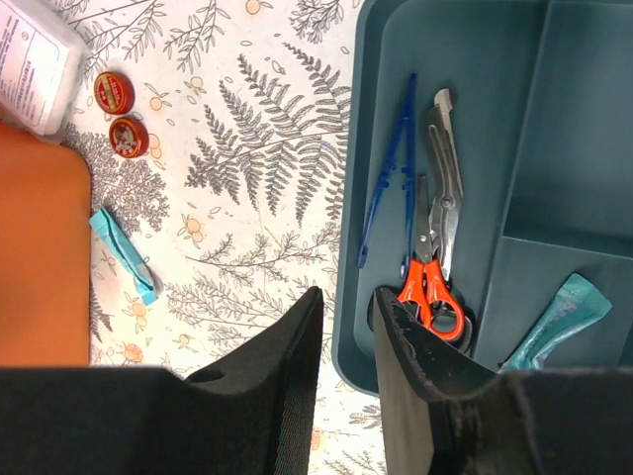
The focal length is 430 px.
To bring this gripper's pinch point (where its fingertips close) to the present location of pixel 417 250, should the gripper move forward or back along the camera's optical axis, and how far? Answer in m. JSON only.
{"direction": "forward", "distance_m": 0.083}

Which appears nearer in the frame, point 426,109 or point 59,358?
point 426,109

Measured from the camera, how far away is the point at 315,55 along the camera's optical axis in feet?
0.747

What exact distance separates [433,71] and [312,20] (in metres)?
0.069

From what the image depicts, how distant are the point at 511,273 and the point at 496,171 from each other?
0.182 feet

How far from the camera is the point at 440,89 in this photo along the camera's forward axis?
208mm

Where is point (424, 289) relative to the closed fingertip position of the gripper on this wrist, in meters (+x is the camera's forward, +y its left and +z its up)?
(0.085, -0.049, -0.009)

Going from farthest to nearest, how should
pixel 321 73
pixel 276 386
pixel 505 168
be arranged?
pixel 321 73 → pixel 505 168 → pixel 276 386

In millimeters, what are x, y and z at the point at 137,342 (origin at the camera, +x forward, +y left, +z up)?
(351, 142, -84)

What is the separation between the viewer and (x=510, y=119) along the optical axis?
19.9 centimetres

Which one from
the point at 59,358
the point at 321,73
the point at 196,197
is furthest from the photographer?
the point at 59,358

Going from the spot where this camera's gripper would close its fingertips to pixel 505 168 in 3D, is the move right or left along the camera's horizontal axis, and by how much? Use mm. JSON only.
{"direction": "right", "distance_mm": 84}

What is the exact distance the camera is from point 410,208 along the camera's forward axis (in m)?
0.229

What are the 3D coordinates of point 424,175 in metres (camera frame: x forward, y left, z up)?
(0.222, -0.057, 0.033)

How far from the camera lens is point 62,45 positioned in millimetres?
263

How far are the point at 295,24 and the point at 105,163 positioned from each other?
0.548 ft

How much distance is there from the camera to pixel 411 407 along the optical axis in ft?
0.198

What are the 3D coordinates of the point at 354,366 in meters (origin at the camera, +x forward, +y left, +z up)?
(0.259, -0.024, -0.079)

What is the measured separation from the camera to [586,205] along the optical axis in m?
0.197

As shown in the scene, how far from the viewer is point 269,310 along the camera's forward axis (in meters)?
0.290

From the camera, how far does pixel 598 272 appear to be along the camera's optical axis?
0.203 meters

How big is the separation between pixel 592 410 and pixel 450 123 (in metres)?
0.198

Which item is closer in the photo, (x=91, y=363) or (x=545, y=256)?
(x=545, y=256)

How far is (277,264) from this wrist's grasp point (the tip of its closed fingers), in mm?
133

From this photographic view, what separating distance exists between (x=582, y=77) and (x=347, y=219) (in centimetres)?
12.7

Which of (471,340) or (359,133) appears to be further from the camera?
(471,340)

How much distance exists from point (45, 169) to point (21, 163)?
1.3 centimetres
